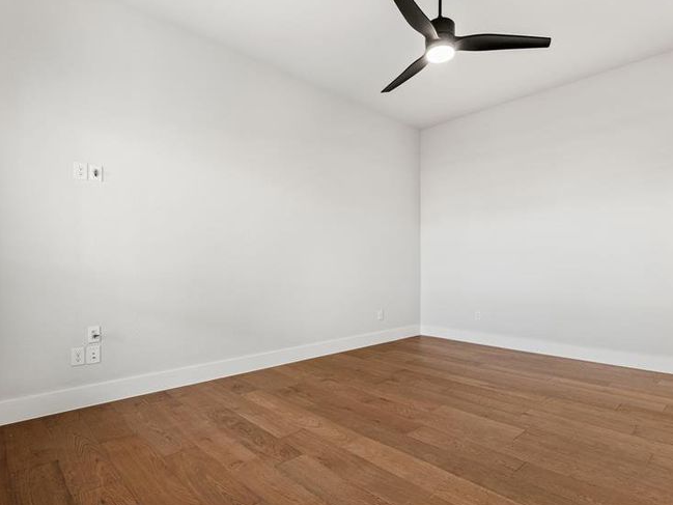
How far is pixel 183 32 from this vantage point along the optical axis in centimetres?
313

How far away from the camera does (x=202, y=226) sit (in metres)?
3.19

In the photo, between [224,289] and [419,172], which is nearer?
[224,289]

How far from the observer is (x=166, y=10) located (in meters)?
2.94

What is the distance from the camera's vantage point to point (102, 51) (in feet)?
9.15

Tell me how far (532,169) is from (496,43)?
1.96 metres

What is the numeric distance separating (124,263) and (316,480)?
1971 mm

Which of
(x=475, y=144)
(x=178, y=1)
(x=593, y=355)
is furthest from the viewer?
(x=475, y=144)

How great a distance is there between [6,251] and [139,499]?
5.55ft

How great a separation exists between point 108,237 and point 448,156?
3735 millimetres

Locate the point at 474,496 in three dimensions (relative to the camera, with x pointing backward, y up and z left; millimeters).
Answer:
(-1529, -966, -551)

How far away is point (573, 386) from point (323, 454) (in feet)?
6.67

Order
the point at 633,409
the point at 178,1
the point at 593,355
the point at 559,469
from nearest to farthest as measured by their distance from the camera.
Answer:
the point at 559,469, the point at 633,409, the point at 178,1, the point at 593,355

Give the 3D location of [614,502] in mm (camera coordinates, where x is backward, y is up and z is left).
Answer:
(-1452, -969, -1080)

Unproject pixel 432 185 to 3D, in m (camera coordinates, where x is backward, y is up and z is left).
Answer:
(-5.03, 0.86, -1.25)

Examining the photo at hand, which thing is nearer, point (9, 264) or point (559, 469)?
point (559, 469)

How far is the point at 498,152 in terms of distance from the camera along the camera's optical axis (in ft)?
14.3

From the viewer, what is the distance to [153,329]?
2929 millimetres

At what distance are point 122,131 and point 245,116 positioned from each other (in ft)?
3.21

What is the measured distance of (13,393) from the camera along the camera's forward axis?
7.95 ft

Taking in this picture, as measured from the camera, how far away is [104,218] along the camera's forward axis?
2760 mm

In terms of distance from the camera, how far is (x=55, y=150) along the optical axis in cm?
261

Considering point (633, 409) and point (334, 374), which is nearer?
point (633, 409)
